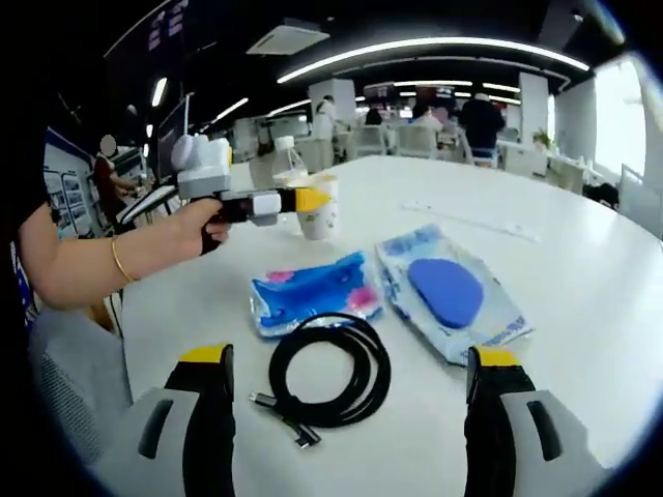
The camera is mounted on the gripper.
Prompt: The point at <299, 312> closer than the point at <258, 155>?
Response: yes

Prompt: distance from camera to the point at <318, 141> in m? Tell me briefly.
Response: About 3.17m.

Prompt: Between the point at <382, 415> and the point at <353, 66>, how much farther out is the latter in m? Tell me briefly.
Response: Around 3.91m deeper.

